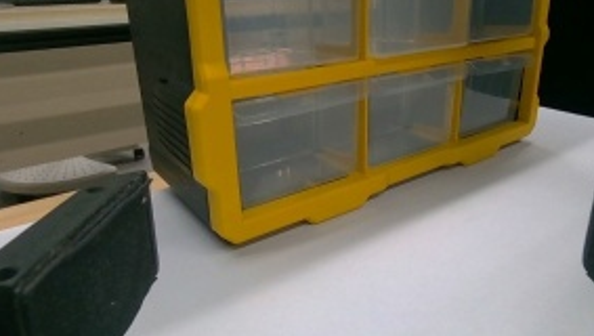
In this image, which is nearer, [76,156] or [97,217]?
[97,217]

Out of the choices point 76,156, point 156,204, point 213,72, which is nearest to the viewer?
point 213,72

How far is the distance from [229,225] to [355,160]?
0.12 meters

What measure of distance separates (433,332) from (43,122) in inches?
52.52

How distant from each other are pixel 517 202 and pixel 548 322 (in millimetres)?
152

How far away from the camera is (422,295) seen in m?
0.28

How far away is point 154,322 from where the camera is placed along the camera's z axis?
26.3 centimetres

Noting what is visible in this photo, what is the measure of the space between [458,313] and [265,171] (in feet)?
0.53

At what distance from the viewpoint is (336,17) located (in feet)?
1.08

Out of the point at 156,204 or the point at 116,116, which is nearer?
the point at 156,204

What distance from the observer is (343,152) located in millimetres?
373

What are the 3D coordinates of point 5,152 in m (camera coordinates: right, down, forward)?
(-0.787, -0.043, 1.269)

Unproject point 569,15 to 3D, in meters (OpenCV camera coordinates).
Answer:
(0.733, -0.409, 1.170)

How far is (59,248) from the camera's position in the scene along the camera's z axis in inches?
2.61

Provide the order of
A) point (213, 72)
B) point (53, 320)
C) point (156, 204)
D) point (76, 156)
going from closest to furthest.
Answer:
point (53, 320), point (213, 72), point (156, 204), point (76, 156)

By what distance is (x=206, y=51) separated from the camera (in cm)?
27.5

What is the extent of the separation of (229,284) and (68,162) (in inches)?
49.06

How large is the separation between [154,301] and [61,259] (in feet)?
0.76

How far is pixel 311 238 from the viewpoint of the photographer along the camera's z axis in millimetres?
340

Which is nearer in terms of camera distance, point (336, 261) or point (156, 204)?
point (336, 261)

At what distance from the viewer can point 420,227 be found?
34.8 centimetres

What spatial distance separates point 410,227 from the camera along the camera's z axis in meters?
0.35

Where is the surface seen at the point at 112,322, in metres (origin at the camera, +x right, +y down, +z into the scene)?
(-0.031, 0.026, 0.078)
